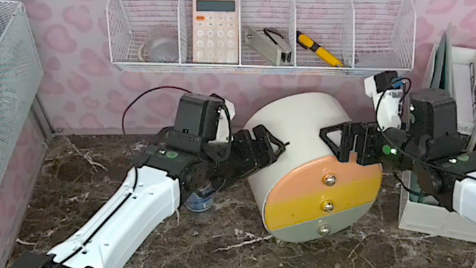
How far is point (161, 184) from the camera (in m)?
0.616
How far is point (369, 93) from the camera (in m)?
0.817
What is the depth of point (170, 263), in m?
1.005
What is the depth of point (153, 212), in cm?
59.8
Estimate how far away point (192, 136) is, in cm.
69.9
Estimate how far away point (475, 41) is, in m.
1.088
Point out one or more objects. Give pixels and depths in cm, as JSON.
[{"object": "clear tape roll", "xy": [165, 49], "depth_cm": 99.8}, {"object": "pink white calculator", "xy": [214, 19], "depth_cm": 96.6}, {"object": "grey stapler", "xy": [266, 41], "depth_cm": 102.2}]
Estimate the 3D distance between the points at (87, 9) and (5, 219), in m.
0.486
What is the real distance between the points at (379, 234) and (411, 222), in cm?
6.9
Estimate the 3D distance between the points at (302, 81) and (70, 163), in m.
0.567
